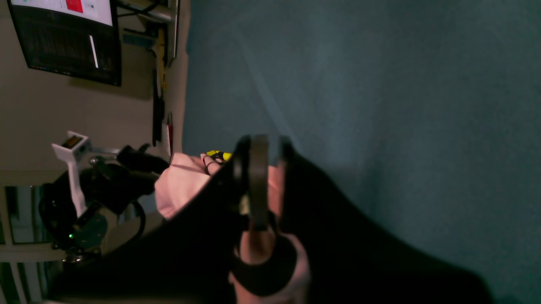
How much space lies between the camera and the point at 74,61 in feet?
2.90

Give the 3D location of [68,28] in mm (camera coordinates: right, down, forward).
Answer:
(-695, -425, 782)

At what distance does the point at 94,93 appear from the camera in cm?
123.8

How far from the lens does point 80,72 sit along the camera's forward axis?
925 millimetres

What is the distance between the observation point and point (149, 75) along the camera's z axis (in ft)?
4.47

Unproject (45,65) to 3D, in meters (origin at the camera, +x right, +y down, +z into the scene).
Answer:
(-0.861, -0.331, 0.869)

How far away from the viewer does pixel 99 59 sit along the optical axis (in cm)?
89.2

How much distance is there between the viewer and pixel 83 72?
0.93 metres

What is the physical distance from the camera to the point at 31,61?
84.5 cm

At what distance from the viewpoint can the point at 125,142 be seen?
1371mm

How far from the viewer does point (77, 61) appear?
882 mm
